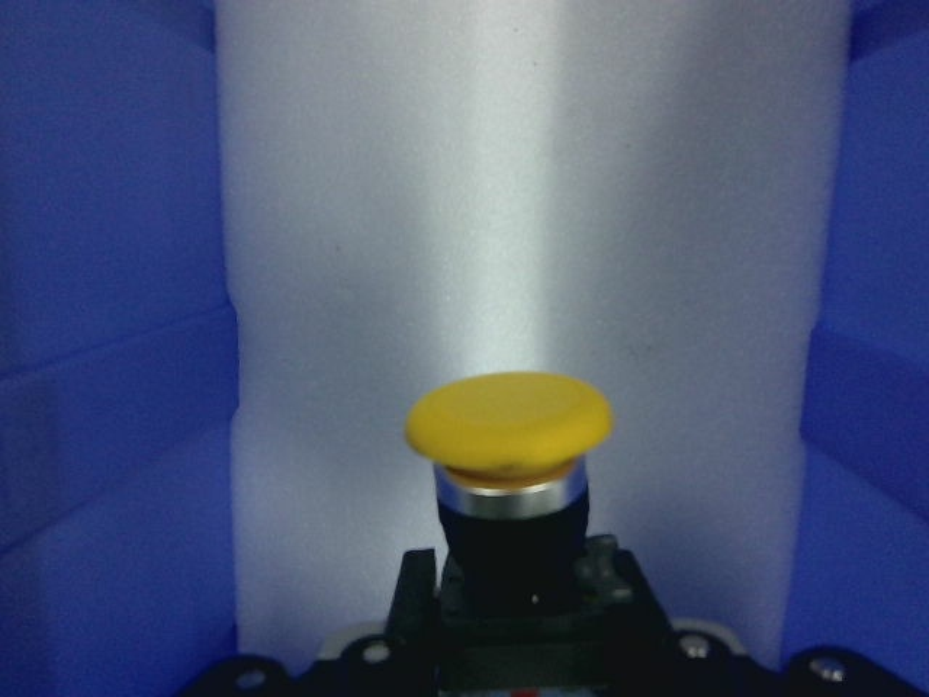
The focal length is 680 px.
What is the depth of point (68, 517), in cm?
13.9
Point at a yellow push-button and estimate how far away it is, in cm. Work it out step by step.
Pixel: (508, 427)
Opposite edges: (407, 426), (610, 426)
Size in pixels = 610 - 407 = 203 px
True size ≈ 4.0 cm
Depth = focal length · true size / size in pixels = 680 · 4.0 / 203 = 13.4 cm
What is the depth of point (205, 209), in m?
0.19
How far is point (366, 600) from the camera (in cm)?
22.2
